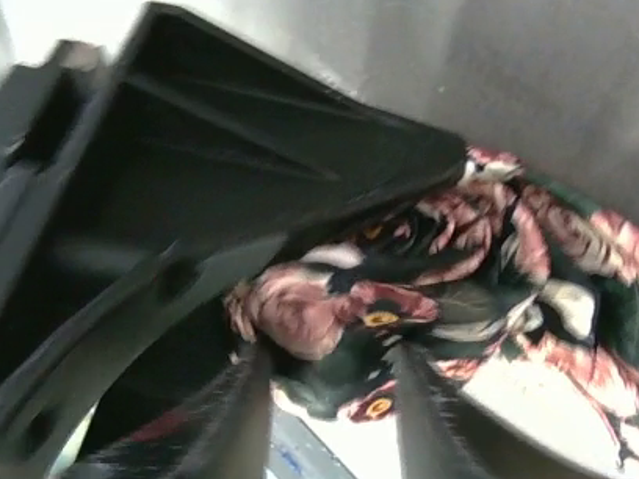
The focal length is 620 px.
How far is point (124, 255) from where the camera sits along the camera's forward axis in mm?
106

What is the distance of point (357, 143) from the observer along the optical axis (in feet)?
0.47

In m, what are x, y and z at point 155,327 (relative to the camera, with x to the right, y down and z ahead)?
(-0.029, 0.016, 0.110)

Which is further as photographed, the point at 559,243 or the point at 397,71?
the point at 397,71

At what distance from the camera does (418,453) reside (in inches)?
4.20

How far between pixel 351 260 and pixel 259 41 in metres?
0.10

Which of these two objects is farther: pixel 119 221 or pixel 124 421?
pixel 124 421

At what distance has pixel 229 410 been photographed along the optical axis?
0.322 feet

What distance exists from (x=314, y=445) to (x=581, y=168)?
0.28m

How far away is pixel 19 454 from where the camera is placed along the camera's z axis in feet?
0.29

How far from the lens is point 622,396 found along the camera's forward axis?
0.15m

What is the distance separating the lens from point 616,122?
122 millimetres

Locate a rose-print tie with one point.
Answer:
[586, 298]

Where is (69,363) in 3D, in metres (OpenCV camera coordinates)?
(-0.037, 0.018, 0.091)

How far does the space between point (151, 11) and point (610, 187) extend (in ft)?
0.35

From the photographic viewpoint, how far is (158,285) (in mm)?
105

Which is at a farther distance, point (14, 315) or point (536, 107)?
point (536, 107)

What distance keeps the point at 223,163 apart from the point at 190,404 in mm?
55
